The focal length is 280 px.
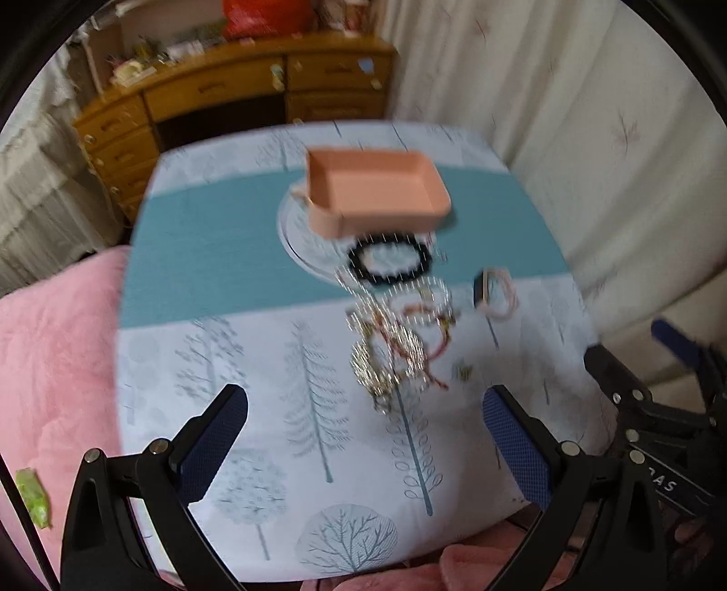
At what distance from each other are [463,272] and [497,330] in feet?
0.273

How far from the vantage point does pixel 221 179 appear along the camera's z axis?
1.169 ft

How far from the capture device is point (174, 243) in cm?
30.4

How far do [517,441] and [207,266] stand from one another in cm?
33.8

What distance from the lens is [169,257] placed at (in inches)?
11.60

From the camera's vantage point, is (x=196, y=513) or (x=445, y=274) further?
(x=445, y=274)

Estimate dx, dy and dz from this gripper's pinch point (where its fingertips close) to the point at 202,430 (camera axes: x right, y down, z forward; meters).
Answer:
(-0.052, 0.005, -0.056)

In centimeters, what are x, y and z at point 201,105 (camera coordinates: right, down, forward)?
(-52.9, -66.7, 62.4)

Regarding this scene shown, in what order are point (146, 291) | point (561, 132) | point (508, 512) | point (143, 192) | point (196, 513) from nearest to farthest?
point (196, 513)
point (508, 512)
point (146, 291)
point (561, 132)
point (143, 192)

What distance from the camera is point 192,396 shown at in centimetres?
23.7

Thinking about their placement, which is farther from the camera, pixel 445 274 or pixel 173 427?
pixel 445 274

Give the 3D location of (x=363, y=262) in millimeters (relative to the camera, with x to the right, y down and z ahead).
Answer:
(1, -53, 321)

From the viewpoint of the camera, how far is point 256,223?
0.328m

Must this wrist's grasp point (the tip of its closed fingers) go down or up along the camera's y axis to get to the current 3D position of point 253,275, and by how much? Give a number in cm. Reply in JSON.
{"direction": "up", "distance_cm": 7.2}

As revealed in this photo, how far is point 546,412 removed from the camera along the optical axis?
27.1 centimetres

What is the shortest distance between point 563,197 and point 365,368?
418mm

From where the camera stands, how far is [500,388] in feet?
0.331

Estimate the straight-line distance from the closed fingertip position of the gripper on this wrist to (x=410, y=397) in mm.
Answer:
153

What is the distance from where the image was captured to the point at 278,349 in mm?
270

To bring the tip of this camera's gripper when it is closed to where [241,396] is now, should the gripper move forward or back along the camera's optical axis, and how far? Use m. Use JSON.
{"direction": "back", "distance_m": 0.027}

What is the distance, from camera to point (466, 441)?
252 millimetres

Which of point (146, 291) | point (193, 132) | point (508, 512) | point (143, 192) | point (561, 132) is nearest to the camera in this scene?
point (508, 512)

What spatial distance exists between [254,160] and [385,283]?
0.979 ft

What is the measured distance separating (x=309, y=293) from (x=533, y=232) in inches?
14.62

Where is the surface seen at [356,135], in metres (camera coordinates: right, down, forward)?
(-0.009, -0.310, 0.433)

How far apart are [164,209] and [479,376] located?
48.3cm

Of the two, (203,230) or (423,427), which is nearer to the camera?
(423,427)
